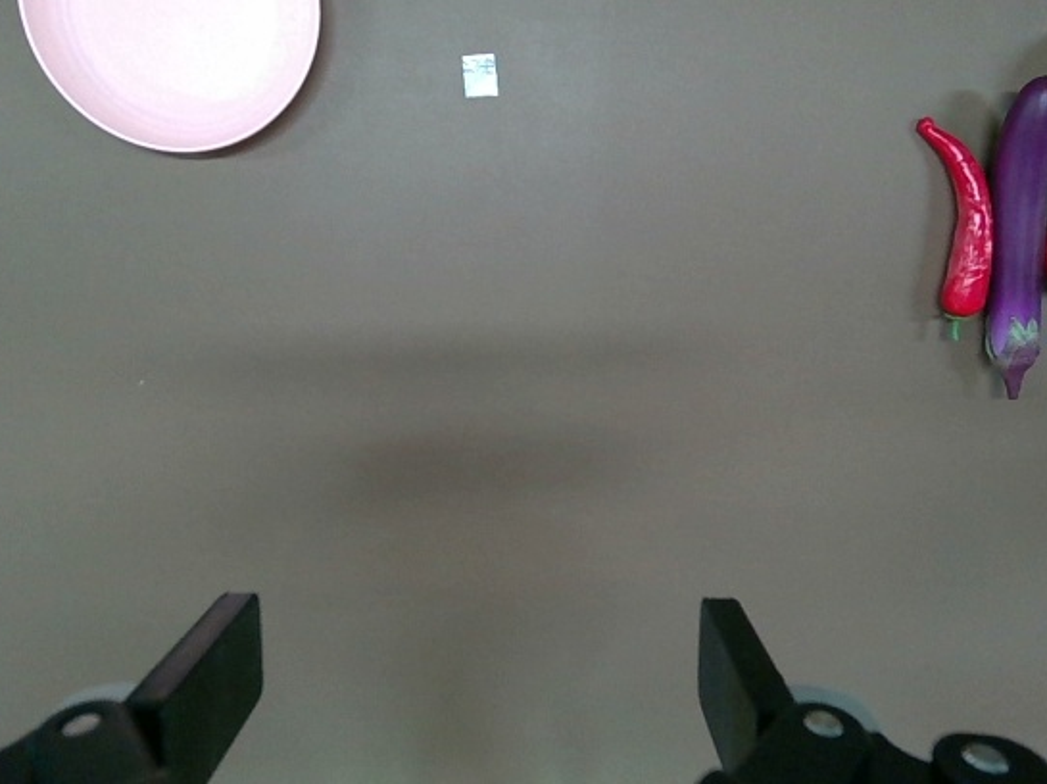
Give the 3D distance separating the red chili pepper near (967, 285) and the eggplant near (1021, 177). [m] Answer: 0.088 m.
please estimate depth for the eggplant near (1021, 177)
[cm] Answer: 56.1 cm.
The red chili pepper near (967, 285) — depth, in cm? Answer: 58.9 cm.
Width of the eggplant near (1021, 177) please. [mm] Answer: 37 mm.
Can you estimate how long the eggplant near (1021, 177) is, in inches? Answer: 9.3 in.
